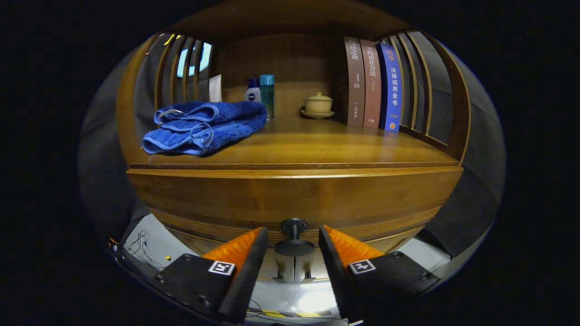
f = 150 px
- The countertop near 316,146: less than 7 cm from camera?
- no
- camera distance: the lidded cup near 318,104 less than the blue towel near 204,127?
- no
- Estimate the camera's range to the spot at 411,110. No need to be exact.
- About 22 cm.
